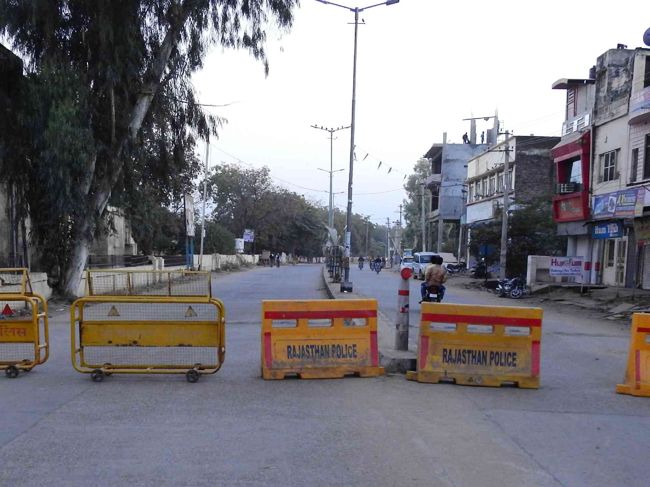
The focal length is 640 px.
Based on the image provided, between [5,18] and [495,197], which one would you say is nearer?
[5,18]

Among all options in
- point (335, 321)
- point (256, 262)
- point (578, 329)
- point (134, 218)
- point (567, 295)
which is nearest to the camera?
point (335, 321)

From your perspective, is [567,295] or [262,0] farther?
[567,295]

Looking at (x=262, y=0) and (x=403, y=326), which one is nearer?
(x=403, y=326)

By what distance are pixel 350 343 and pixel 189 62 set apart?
15.5 m

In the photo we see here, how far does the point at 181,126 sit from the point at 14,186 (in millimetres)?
5670

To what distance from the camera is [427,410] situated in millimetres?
6536

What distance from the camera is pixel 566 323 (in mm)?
16998

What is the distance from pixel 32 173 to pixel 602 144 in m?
22.1

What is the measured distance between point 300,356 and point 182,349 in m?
2.48

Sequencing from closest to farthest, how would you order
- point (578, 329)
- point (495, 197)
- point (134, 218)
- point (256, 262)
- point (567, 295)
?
point (578, 329) < point (567, 295) < point (134, 218) < point (495, 197) < point (256, 262)

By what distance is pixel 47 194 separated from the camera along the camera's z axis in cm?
1885

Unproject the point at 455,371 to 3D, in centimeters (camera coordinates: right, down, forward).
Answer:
(161, 159, 787)

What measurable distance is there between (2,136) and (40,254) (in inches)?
177

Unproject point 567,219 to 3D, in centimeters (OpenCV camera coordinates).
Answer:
(1139, -110, 2987)

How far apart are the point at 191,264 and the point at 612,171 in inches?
881

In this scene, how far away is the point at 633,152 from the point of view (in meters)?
24.2

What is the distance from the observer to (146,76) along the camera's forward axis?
2014 cm

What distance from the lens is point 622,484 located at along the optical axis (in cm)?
454

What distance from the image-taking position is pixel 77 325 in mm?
14260

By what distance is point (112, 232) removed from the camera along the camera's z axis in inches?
1154

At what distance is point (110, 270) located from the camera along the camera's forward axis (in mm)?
9384

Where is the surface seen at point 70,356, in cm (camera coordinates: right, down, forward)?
(-389, 174, 984)
